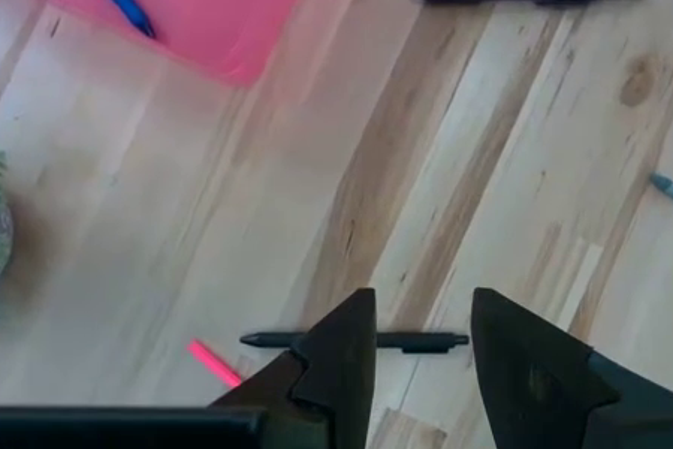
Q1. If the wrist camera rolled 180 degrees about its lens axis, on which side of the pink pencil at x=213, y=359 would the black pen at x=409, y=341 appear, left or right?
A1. left

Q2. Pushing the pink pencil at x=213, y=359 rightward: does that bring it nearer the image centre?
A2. yes

